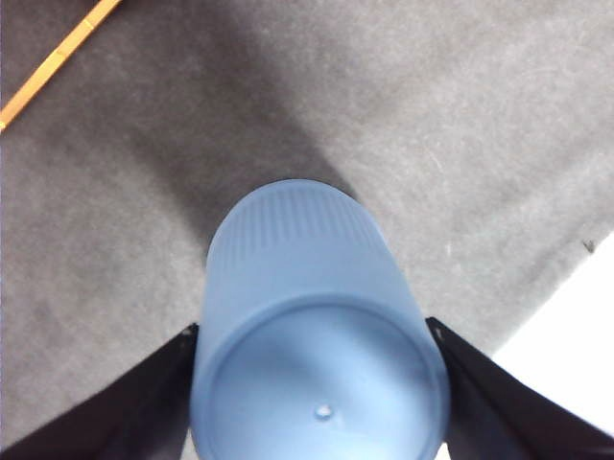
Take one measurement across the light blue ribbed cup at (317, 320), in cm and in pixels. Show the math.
Real span ≈ 5.4 cm
Edges: (201, 320), (422, 320)
Span in pixels = 422 - 201 = 221 px
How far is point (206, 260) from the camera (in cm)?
21.5
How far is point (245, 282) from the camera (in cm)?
10.7
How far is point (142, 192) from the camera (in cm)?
20.5
